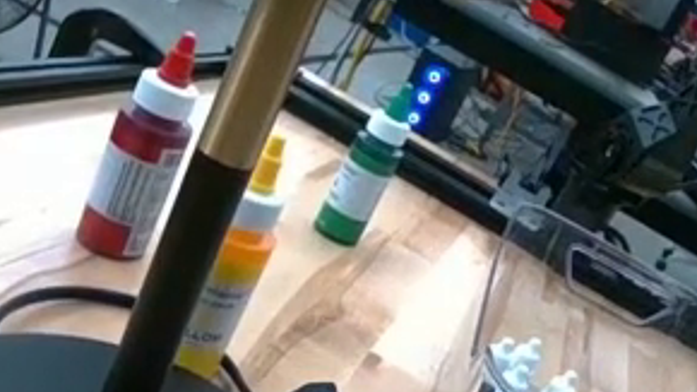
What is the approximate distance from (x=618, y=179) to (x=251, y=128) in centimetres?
59.3

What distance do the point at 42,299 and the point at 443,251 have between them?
0.347m

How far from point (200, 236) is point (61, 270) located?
0.788 ft

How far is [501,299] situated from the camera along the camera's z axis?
503 millimetres

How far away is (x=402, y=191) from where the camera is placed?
75.4 centimetres

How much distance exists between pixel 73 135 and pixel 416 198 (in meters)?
0.306

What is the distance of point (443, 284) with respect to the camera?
0.591 metres

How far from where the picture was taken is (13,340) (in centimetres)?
30.2

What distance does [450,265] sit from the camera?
2.072 ft

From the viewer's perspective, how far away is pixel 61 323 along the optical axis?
38.1 cm

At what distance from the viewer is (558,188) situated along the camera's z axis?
0.820 meters

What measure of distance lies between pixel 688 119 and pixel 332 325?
39.5 centimetres

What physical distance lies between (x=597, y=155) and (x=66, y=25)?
481mm

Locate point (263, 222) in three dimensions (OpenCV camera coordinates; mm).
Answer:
(-37, 13, 365)

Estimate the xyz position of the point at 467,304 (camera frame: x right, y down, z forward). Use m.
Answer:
(0.091, 0.082, 0.585)

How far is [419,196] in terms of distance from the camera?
75.8 centimetres

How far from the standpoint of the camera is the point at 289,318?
0.459 m

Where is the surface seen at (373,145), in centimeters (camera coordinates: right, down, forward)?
(2.1, -3.6, 58.0)
